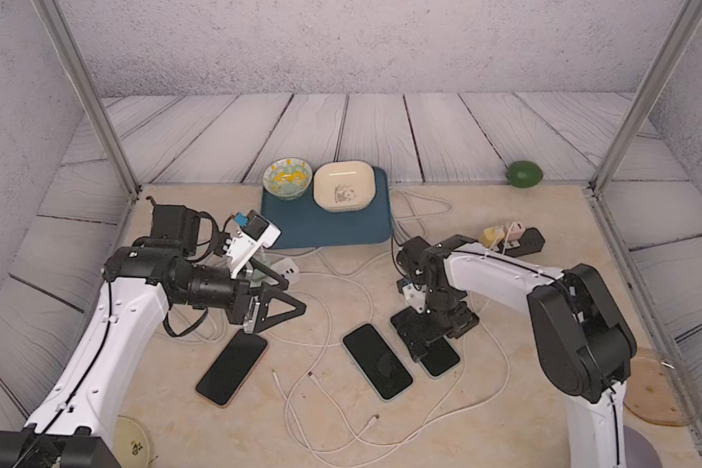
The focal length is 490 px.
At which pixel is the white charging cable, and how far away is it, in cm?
(299, 411), 87.3 cm
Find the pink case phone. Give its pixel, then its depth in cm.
(222, 379), 90.8 cm
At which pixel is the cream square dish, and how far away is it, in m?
(339, 185), 1.194 m
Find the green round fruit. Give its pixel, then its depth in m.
(521, 173), 1.203 m
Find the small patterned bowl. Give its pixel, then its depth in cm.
(284, 179), 121.1 cm
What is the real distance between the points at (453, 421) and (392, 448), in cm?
11.7
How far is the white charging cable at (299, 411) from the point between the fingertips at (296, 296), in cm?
26.7
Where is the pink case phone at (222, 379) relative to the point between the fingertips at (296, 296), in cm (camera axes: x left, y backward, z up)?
15.0, -17.9, -18.1
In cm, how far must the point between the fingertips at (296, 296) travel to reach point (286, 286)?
4.7
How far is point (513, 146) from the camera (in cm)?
119.5
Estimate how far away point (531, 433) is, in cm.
84.2
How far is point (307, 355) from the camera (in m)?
0.95
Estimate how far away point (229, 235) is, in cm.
67.4
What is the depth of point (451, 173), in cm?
125.3
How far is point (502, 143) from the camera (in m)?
1.18
